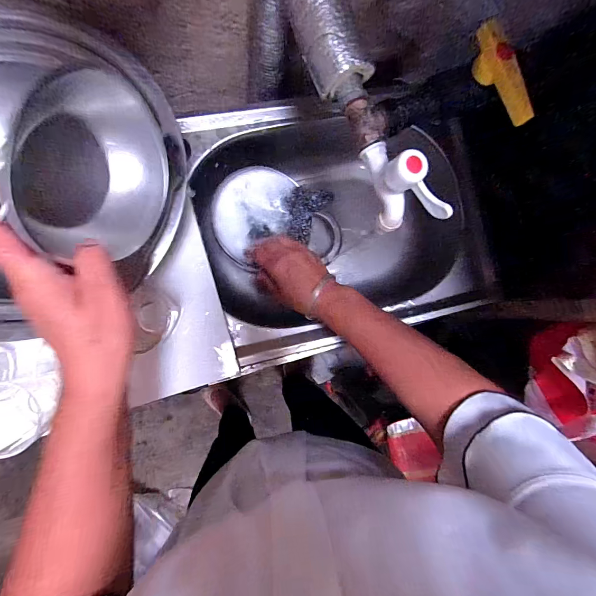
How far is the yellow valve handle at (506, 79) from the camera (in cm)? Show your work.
Endpoints: (482, 23), (517, 127)
True size ≈ 9.5 cm
Apparent size = √((517 − 482)² + (127 − 23)²) = 110 px
Focal length ≈ 340 px
Distance = focal length × true size ÷ apparent size = 340 × 9.5 ÷ 110 = 29.4 cm
